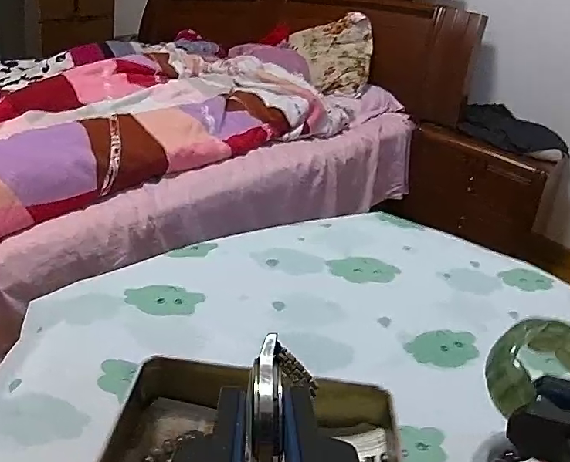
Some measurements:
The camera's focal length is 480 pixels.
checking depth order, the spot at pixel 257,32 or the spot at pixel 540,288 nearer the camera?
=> the spot at pixel 540,288
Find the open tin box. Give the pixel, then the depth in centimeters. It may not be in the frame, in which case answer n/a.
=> 170,372, 27 cm
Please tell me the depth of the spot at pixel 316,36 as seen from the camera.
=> approximately 184 cm
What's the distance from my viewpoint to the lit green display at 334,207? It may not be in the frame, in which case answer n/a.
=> n/a
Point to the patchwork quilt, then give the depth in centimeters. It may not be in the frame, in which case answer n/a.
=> 23,164, 78 cm
